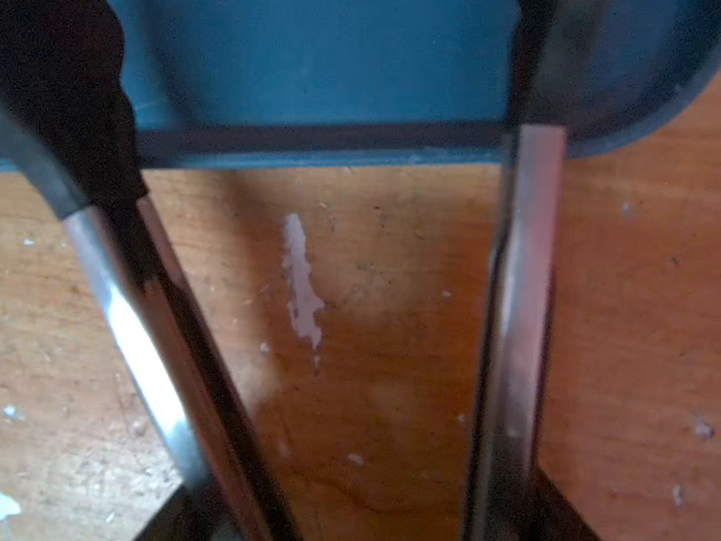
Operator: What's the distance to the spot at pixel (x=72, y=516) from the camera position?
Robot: Close to 11.4 cm.
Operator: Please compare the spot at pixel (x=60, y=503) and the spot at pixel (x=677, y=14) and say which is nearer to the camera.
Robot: Should be the spot at pixel (x=677, y=14).
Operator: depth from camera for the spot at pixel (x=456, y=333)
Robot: 10.2 cm from the camera.
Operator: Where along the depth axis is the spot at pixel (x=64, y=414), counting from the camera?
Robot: That's 11.2 cm.
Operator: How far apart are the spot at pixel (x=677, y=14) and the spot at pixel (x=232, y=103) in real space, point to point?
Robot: Best guess: 9.7 cm.
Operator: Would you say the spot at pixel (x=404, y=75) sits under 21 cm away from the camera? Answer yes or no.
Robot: Yes
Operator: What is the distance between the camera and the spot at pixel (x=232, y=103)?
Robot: Somewhere near 9.9 cm.
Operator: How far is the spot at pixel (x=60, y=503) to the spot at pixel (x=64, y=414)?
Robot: My estimate is 2.0 cm.
